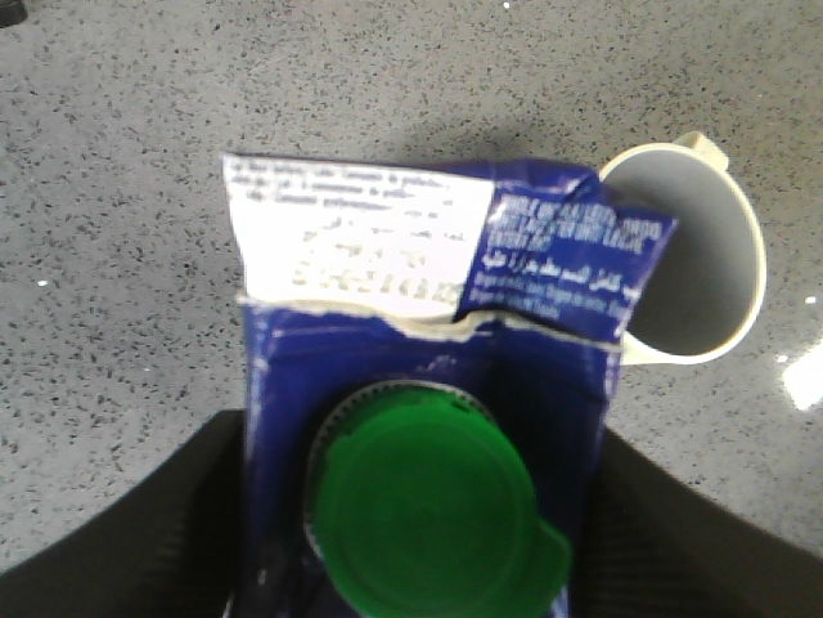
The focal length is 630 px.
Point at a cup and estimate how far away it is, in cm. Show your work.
Location: (701, 301)
Endpoints: (673, 143), (700, 361)
Apparent size = √((700 − 673)² + (361 − 143)²) = 220 px
Actual size ≈ 8.5 cm
Depth = focal length × actual size / apparent size = 630 × 8.5 / 220 = 24.3 cm
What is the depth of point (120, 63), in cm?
29.0
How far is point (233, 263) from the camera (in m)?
0.29
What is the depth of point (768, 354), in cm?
35.6
